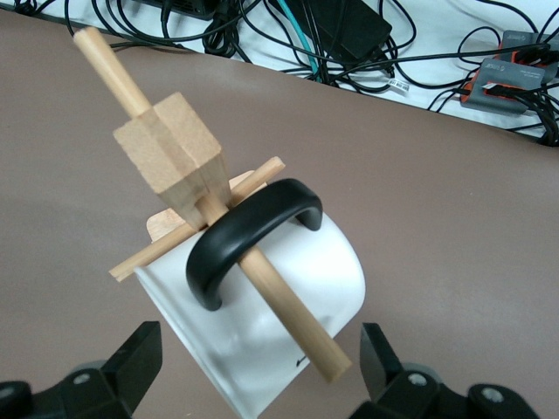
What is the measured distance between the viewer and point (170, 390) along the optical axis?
0.395 metres

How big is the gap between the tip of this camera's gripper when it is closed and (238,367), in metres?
0.028

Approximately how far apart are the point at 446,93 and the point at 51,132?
0.573 metres

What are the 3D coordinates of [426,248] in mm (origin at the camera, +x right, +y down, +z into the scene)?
(197, 48, 460)

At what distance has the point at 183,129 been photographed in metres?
0.107

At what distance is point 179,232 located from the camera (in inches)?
8.11

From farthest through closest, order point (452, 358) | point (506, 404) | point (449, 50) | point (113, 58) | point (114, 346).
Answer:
1. point (449, 50)
2. point (452, 358)
3. point (114, 346)
4. point (113, 58)
5. point (506, 404)

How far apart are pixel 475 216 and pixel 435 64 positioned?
248 mm

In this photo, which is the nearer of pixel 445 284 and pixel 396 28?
pixel 445 284

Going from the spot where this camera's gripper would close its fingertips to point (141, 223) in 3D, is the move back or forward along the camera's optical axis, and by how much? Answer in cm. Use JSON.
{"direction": "forward", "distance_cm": 26.9}

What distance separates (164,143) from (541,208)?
0.564 metres

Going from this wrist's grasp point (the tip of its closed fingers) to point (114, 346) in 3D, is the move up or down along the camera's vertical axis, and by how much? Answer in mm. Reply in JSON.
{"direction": "down", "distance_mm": 96}

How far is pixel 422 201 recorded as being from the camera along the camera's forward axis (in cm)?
47.4

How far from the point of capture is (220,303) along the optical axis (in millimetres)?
135

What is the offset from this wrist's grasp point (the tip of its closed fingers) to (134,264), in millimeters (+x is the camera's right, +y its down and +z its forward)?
(-76, -33, 32)

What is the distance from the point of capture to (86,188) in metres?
0.435

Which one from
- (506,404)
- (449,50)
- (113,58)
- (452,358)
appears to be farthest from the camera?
(449,50)

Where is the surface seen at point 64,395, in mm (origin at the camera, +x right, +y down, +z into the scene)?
(-65, 54, 100)

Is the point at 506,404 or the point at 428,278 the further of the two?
the point at 428,278

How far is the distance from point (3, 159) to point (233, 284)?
0.461 metres

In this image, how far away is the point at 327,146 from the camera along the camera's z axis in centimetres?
47.7

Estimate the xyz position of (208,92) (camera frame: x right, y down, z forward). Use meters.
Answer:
(-0.105, -0.170, 0.477)

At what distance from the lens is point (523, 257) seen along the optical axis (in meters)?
0.470

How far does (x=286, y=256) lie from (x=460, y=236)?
40.3cm

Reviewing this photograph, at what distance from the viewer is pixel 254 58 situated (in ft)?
1.641

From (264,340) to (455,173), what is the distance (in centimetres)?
44.7

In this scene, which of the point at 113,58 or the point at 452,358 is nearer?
the point at 113,58
